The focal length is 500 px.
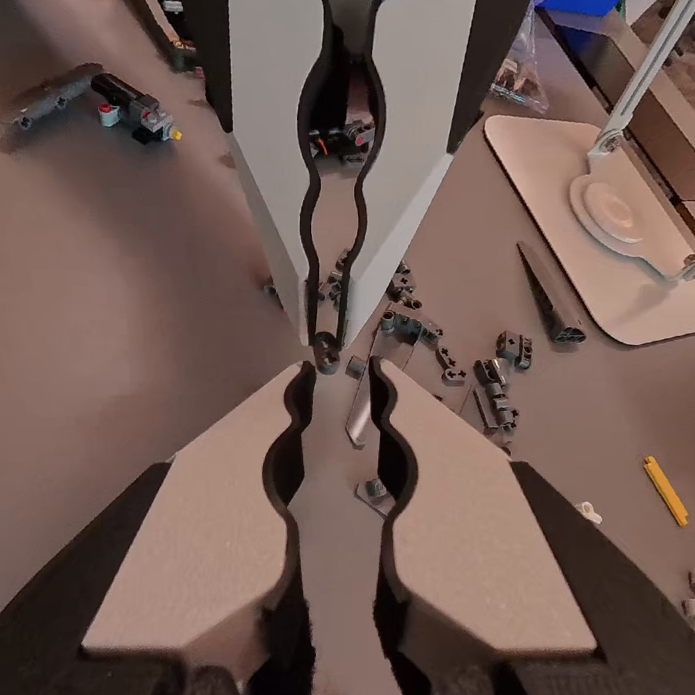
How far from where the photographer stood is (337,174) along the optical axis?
13.50 inches

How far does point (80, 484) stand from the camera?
18.9 cm

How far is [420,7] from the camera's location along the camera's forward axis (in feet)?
0.46

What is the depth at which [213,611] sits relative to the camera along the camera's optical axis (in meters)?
0.06

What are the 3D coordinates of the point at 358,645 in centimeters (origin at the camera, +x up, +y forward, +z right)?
(-12.5, 19.1, 0.5)

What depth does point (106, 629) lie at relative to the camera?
60mm

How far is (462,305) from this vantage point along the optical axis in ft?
1.05

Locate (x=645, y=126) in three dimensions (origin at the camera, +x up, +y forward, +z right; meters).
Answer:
(0.224, 0.559, 0.312)

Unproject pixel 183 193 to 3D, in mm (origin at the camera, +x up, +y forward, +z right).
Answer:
(81, 287, -90)

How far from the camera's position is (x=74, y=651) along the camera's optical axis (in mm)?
57

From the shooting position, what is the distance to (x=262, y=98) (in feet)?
0.47

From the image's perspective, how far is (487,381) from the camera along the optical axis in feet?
0.94
